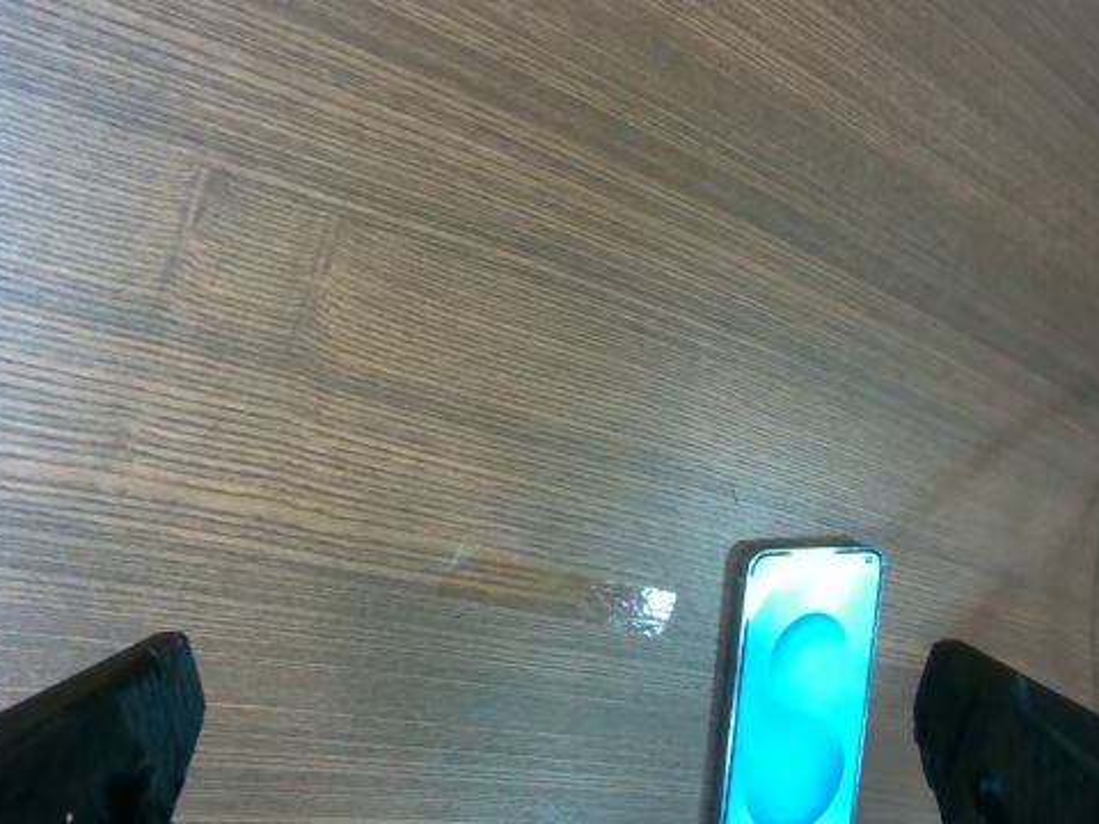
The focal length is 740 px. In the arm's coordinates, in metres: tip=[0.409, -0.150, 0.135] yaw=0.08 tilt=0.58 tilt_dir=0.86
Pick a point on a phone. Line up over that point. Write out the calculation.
Phone: at (807, 616)
Going straight down, the gripper lands at: (367, 495)
Gap right in the picture ≈ 0.171 m
Gap up in the picture ≈ -0.060 m
Picture right, in the arm's axes = (cos(yaw), sin(yaw)) = (cos(0.08), sin(0.08)) = (0.997, 0.080)
Picture up, in the arm's axes = (-sin(yaw), cos(yaw)) = (-0.080, 0.997)
Move = gap right × picture right + gap up × picture up = 0.171 × (0.997, 0.080) + (-0.060) × (-0.080, 0.997) = (0.175, -0.046) m
New position = tip + move = (0.409, -0.150) + (0.175, -0.046) = (0.584, -0.196) m
Length of the move = √(0.175² + (-0.046)²) = 0.181 m
Lined up before moving (within 0.02 m)? 0.181 ≥ 0.02, so no
